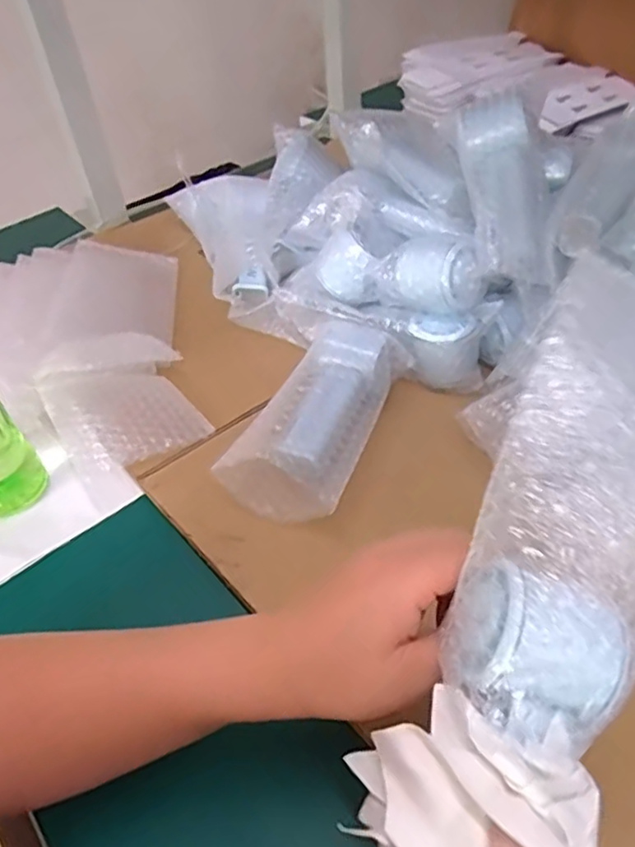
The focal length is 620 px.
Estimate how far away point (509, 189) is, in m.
0.51
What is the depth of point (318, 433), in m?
0.48
